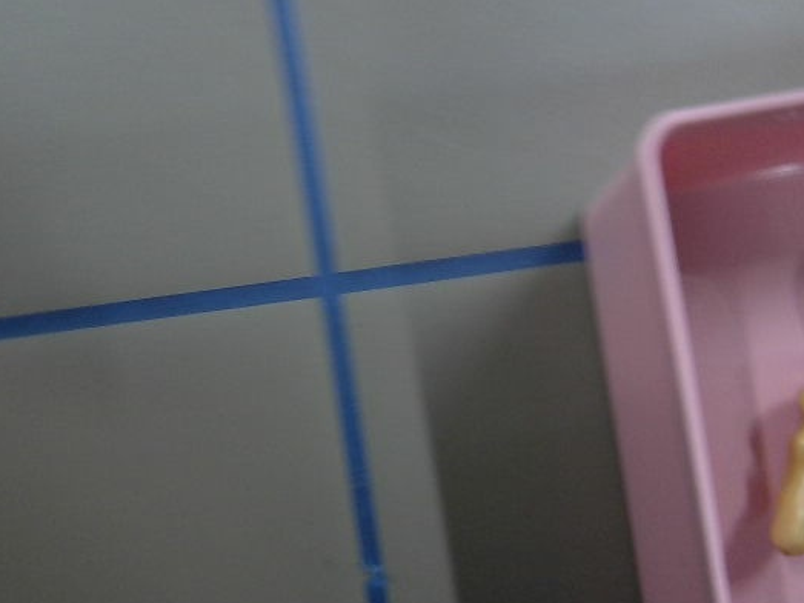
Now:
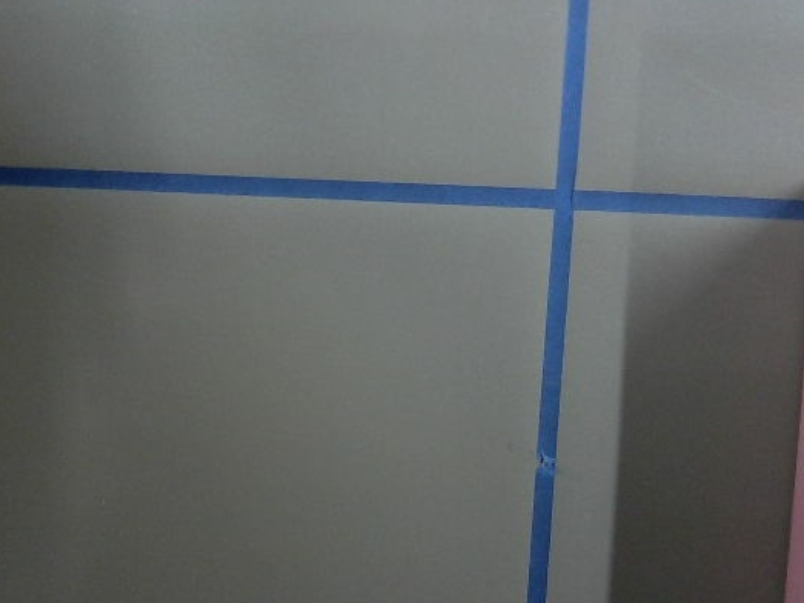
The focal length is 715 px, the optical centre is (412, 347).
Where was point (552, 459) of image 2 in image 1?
[379, 566]
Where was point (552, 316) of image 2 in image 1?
[343, 412]
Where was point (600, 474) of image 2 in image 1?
[432, 572]
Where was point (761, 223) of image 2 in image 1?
[535, 271]
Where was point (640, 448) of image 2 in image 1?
[467, 533]
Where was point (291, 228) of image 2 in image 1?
[24, 376]
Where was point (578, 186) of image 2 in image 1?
[339, 268]
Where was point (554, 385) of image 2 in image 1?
[361, 487]
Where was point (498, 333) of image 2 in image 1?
[288, 443]
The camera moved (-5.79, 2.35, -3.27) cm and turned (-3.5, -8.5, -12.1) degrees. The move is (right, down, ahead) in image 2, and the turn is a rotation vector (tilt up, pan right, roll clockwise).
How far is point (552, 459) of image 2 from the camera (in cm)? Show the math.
Same point in image 1: (379, 566)
Lens distortion: small
With the camera's turn undone = (379, 566) rotated by (3.5, 8.5, 12.1) degrees = (444, 519)
Shift in x = 444 - 552 = -108 px
Pixels from centre = 444 - 412 = 32 px
Depth = (focal length * move right - pixels from centre * move ahead) / shift = (715 * (-5.79) - 32 * (-3.27)) / (-108) = (-4139.85 - (-104.64)) / (-108) = -4035.21 / (-108) = 37.4 cm
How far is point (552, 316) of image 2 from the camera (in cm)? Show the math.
Same point in image 1: (343, 412)
Lens distortion: small
With the camera's turn undone = (343, 412) rotated by (3.5, 8.5, 12.1) degrees = (441, 364)
Shift in x = 441 - 552 = -111 px
Pixels from centre = 441 - 412 = 29 px
Depth = (focal length * move right - pixels from centre * move ahead) / shift = (715 * (-5.79) - 29 * (-3.27)) / (-111) = (-4139.85 - (-94.83)) / (-111) = -4045.02 / (-111) = 36.4 cm
